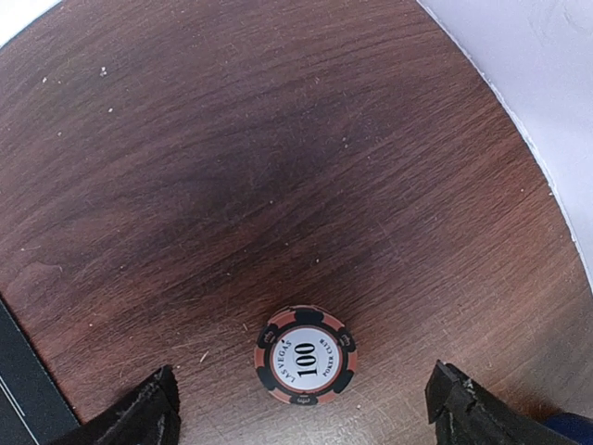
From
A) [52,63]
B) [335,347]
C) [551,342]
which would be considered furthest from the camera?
[52,63]

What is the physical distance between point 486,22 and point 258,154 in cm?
18.1

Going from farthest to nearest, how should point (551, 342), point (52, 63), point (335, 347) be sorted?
point (52, 63) → point (551, 342) → point (335, 347)

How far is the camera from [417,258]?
0.486 feet

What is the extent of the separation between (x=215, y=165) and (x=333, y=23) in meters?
0.118

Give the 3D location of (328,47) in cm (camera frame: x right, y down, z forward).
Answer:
(1.6, -10.3, 16.9)

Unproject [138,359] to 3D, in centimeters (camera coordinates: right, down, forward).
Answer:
(-8.2, 7.1, 13.4)

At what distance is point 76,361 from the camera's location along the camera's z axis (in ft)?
0.431

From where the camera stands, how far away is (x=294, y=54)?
0.167 metres

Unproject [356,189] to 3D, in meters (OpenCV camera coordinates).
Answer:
(0.027, -0.015, 0.153)

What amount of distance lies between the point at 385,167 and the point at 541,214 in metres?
0.108

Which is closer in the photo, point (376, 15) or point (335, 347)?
point (335, 347)

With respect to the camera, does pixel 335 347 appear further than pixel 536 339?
No

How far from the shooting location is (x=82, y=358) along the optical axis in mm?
132

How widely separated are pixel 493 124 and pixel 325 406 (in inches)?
7.33

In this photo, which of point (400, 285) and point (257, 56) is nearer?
point (400, 285)

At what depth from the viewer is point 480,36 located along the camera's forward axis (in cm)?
16.7

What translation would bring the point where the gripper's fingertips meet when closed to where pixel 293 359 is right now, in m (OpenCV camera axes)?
(-0.005, -0.001, 0.020)

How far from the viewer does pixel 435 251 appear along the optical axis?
149mm

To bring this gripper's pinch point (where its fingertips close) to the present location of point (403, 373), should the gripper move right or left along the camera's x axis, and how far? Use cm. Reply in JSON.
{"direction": "right", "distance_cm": 4.9}

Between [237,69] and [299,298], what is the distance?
129 mm

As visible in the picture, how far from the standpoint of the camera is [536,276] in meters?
0.148

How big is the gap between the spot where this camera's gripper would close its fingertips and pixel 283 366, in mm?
22

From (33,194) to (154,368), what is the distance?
0.131 meters

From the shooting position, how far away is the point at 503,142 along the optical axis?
0.532 feet

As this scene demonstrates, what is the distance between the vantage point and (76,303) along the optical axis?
5.40 inches

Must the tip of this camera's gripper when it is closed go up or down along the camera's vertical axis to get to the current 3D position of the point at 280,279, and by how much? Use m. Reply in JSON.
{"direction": "up", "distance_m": 0.027}
